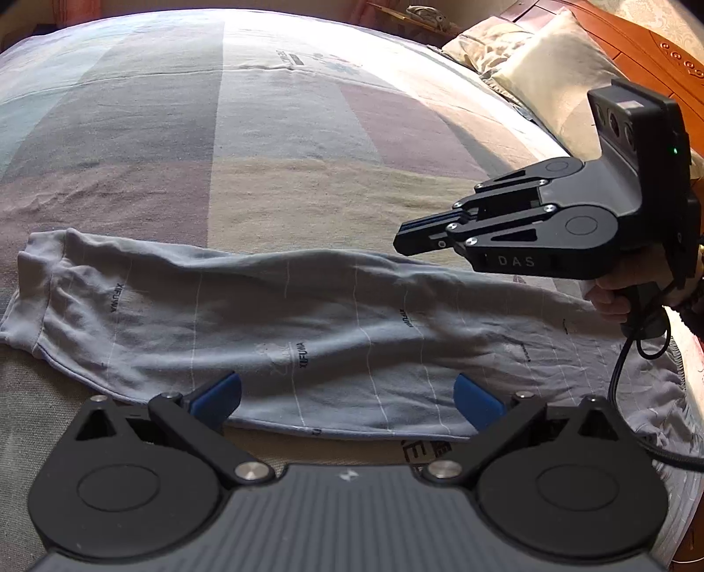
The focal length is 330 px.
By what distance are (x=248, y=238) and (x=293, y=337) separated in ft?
0.26

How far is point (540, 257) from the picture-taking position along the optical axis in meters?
0.14

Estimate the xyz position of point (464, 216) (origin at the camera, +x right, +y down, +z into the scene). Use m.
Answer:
(0.078, -0.054, 0.206)

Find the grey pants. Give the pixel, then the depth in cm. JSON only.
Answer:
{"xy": [273, 325], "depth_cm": 18.8}

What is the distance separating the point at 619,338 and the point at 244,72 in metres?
0.63

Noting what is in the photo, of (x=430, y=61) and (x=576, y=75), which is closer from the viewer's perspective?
(x=576, y=75)

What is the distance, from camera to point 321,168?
0.29m

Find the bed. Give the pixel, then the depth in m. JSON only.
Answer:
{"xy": [281, 131], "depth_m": 0.301}

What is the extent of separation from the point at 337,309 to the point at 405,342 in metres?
0.05

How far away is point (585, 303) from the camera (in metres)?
0.31

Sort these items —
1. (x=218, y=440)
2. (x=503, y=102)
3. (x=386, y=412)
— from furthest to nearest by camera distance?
(x=503, y=102) → (x=386, y=412) → (x=218, y=440)

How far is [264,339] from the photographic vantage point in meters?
0.18

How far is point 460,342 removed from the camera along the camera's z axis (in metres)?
0.23

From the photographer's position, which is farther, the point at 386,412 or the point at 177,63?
the point at 177,63

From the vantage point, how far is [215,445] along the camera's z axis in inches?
2.59

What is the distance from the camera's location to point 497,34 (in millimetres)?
912

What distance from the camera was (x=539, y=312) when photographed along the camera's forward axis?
0.28 meters

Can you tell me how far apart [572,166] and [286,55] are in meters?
0.51

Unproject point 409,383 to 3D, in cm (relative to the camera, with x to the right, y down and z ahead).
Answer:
(3.8, 5.5, 19.8)
